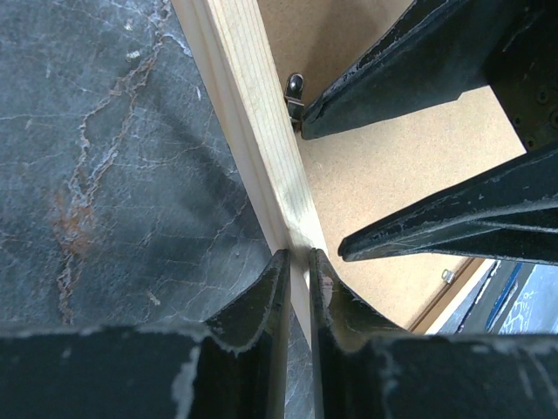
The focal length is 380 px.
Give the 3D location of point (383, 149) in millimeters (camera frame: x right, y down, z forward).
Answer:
(49, -28, 175)

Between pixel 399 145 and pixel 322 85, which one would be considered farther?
pixel 399 145

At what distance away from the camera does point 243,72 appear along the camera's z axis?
10.5cm

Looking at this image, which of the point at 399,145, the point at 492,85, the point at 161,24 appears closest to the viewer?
the point at 161,24

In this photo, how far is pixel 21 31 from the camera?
0.09 metres

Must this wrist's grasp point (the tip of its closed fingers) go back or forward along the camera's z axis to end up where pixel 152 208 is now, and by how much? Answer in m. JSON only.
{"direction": "back", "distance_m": 0.026}

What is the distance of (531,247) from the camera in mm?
118

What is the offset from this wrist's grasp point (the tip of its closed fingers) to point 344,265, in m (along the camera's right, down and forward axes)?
(0.025, 0.009, 0.036)

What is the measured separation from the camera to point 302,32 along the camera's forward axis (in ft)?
0.43

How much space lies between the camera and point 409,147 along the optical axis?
0.19 meters

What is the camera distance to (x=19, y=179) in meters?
0.10

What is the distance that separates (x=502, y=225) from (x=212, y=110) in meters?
0.10

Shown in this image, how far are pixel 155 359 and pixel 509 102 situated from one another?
153 mm

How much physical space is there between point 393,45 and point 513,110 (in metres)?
0.06

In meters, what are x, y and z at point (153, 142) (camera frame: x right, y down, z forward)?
(-0.038, -0.020, 0.117)

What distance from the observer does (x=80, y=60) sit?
3.89 inches

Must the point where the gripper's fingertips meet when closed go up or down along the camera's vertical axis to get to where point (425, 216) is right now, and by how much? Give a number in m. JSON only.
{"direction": "up", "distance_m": 0.017}

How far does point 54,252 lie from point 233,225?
58mm

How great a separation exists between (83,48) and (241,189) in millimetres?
66

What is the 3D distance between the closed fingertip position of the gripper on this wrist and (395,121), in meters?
0.08

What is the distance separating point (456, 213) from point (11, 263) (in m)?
0.12

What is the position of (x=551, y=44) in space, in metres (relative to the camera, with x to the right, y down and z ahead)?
(0.086, -0.052, 0.113)

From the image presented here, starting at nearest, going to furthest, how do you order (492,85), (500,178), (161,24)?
(500,178), (161,24), (492,85)

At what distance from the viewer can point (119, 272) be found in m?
0.12

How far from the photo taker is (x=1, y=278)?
10.3 cm

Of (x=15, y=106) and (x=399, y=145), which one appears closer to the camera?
(x=15, y=106)
